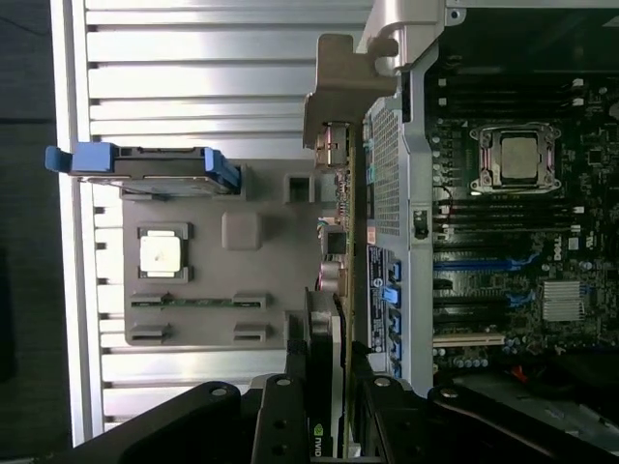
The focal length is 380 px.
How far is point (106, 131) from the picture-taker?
42.1 centimetres

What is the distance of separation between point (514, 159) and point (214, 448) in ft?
1.385

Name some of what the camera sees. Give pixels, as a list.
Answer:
- green logo (318, 430)

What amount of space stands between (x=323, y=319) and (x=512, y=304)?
1.162 ft

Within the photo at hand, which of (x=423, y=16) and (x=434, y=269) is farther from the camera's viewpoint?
(x=434, y=269)

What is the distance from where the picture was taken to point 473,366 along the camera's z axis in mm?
419

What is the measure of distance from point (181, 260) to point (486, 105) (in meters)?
0.370

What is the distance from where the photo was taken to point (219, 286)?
0.424 m

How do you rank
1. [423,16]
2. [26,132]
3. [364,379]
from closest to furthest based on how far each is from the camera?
[364,379] → [423,16] → [26,132]

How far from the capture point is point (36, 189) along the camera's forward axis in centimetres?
129.5

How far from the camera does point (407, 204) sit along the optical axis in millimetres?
266

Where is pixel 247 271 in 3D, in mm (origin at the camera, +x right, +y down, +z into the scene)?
(-69, 39, 426)

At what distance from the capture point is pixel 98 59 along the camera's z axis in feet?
1.374

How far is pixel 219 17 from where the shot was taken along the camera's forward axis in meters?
0.419

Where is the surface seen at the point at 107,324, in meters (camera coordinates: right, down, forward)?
(-0.228, 0.100, 0.429)

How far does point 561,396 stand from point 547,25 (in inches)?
12.95

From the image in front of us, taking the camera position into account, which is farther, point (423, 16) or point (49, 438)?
point (49, 438)

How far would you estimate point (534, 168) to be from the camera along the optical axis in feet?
1.345
